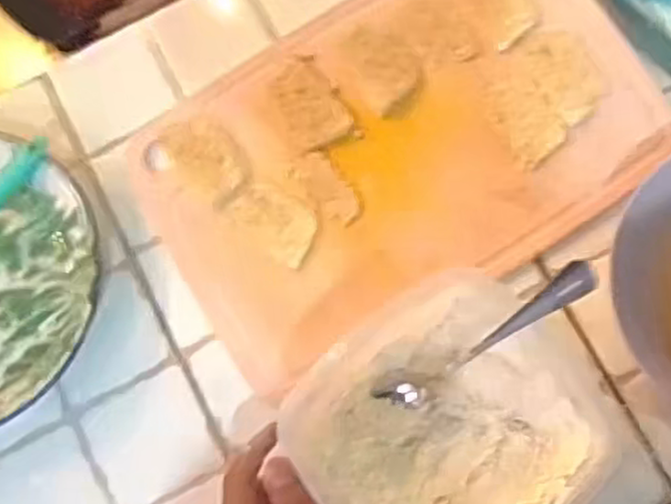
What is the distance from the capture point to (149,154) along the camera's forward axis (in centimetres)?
57.5

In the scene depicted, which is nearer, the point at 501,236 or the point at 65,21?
the point at 501,236

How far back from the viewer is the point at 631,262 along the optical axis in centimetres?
43.3

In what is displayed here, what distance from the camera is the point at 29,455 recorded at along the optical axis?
0.529 meters

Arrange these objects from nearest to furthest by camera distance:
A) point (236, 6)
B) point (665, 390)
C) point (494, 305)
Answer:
point (665, 390)
point (494, 305)
point (236, 6)

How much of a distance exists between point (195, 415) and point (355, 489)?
132mm

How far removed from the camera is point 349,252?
52.3 centimetres

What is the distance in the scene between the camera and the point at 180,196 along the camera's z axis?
557 mm

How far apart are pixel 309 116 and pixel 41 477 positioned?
31.1 centimetres

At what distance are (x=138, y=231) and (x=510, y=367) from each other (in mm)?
282

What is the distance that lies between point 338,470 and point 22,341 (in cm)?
25.3

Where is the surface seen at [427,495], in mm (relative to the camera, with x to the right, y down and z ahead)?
(59, 157, 454)

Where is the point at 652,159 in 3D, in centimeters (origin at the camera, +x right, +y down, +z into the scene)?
(21.7, -6.4, 48.2)

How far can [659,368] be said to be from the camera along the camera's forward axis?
42.8 centimetres

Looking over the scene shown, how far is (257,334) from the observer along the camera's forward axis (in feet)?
1.702

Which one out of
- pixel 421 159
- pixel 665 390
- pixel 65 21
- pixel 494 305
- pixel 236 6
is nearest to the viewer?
pixel 665 390

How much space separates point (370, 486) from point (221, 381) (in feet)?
0.435

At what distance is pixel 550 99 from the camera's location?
513 millimetres

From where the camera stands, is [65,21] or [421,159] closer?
[421,159]

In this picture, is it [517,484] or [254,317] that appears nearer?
[517,484]

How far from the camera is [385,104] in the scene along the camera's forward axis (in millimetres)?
545

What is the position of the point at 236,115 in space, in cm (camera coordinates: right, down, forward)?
(-6.6, -9.5, 56.7)

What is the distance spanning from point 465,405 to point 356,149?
0.647ft
